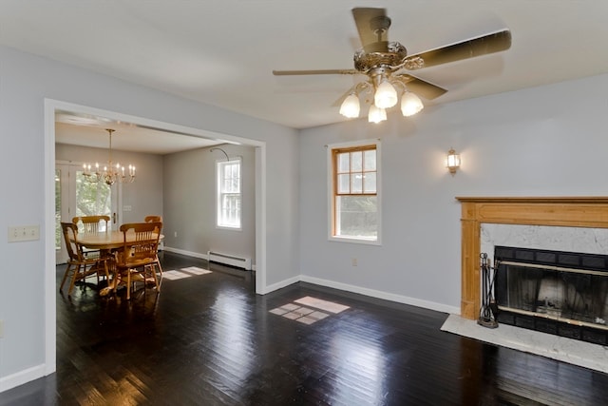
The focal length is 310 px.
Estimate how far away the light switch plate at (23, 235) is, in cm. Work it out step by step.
Opposite edges: (7, 234), (39, 233)
Real size ≈ 24.7 cm
Size in the image = √((39 - 7)² + (234 - 233)²) = 32 px
Depth = focal length · real size / size in the image = 310 · 24.7 / 32 = 239.3 cm
